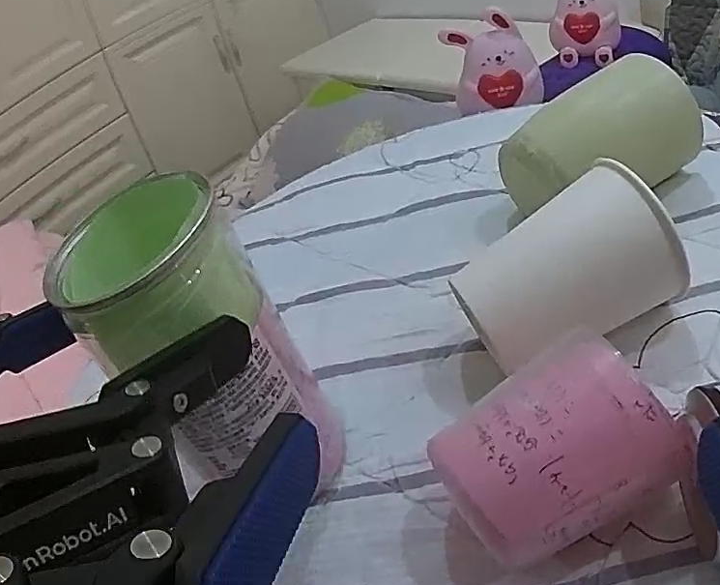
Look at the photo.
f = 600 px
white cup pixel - (575, 275)
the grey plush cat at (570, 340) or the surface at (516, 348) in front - not in the image
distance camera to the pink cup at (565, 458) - 17 centimetres
